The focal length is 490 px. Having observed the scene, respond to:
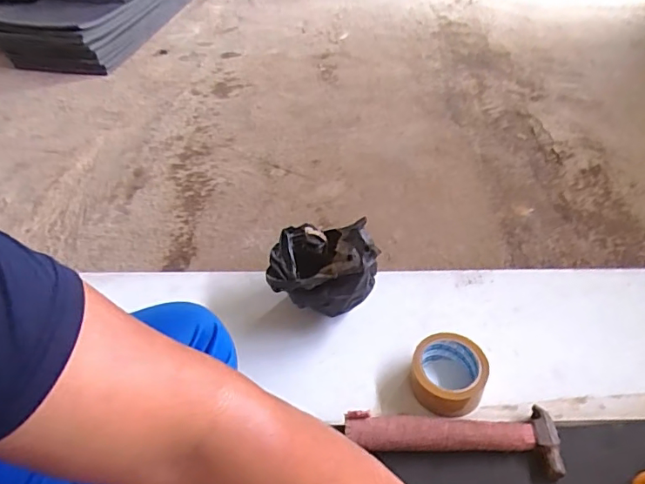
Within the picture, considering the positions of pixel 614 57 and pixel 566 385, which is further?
pixel 614 57

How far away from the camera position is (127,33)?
55.84 inches

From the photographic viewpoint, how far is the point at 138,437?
0.970ft

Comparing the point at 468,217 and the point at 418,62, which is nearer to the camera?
the point at 468,217

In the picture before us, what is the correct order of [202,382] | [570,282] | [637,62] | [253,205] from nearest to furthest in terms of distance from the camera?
[202,382]
[570,282]
[253,205]
[637,62]

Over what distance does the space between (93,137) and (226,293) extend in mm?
613

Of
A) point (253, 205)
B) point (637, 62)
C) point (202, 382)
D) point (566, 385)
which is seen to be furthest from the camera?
point (637, 62)

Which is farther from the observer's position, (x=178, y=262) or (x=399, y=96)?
(x=399, y=96)

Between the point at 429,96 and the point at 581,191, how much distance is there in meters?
0.489

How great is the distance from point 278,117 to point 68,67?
25.00 inches

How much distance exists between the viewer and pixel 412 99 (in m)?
1.262

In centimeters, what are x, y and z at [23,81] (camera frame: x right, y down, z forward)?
(-80.6, -44.1, 137.6)

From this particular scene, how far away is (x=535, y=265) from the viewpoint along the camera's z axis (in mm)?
832

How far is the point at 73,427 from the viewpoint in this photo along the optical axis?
27.5cm

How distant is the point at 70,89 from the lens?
1.361 metres

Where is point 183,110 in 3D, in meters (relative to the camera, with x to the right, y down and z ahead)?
(-0.353, -0.340, 1.268)

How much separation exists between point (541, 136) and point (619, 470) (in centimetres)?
77.2

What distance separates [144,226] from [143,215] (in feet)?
0.115

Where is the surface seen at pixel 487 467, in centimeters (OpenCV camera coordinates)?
(19.6, 26.4, 57.6)

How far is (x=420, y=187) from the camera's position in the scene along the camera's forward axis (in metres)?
1.011

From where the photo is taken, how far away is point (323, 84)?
1.354 metres

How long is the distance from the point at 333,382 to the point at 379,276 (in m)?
0.205

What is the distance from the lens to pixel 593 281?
781 mm
